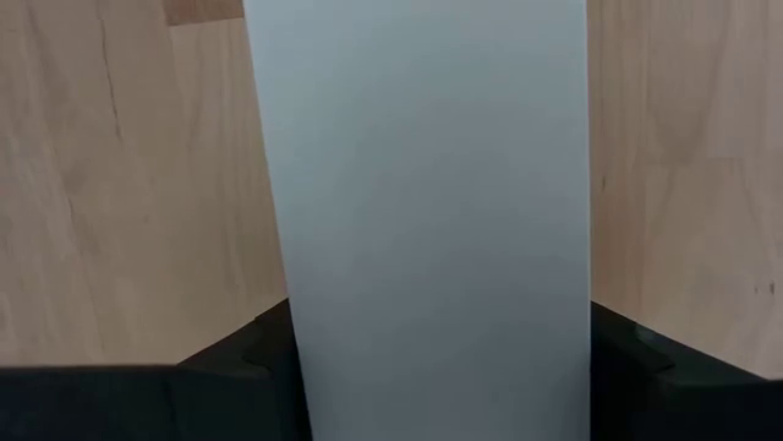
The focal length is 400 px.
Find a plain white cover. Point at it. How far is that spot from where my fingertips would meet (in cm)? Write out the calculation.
Where the fingertips would meet: pixel (433, 290), depth: about 10.9 cm
Plain white cover: pixel (428, 184), depth: about 6.1 cm
Forward = object depth - fingertip depth = 6.1 - 10.9 = -4.8 cm
Right of the fingertips: about -0.5 cm
Down from the fingertips: about -2.4 cm
Straight-line distance = sqrt(forward^2 + right^2 + down^2) = sqrt((-4.8)^2 + (-0.5)^2 + (-2.4)^2) = 5.4 cm
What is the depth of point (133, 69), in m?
0.110
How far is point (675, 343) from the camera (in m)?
0.068
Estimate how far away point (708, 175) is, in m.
0.103
